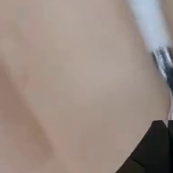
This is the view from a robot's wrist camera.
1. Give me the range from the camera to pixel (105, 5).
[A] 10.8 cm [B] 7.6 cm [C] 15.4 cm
C
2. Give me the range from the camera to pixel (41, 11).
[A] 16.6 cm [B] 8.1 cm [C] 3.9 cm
A
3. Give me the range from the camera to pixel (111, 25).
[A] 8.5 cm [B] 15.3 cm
B
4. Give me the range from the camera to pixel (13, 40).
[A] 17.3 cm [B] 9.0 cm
A
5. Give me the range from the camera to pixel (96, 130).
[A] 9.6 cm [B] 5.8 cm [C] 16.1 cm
C
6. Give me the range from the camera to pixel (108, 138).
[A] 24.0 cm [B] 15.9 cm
B
